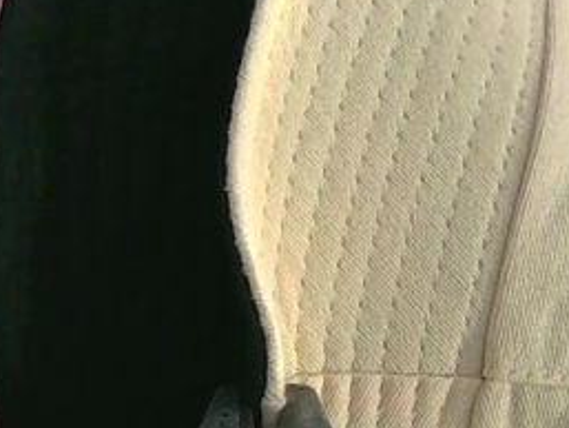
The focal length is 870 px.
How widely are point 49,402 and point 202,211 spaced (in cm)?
4.1

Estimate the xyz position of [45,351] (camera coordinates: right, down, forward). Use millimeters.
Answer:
(-39, 23, 141)

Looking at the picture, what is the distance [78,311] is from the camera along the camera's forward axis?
0.14 metres

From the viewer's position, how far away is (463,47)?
18.1 centimetres

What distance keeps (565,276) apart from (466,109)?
0.04 metres

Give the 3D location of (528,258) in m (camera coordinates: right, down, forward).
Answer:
(0.051, 0.010, 0.183)

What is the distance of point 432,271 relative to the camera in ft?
0.58

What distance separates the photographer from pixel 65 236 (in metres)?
0.14

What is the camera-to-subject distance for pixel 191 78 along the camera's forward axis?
0.15 metres

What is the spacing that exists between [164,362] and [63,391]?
17 millimetres

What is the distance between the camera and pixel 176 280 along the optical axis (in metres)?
0.15

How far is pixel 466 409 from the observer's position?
0.574ft

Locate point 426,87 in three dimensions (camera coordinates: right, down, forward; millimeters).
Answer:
(28, -25, 177)

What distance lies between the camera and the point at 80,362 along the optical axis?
0.466 feet

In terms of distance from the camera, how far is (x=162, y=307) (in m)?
0.15
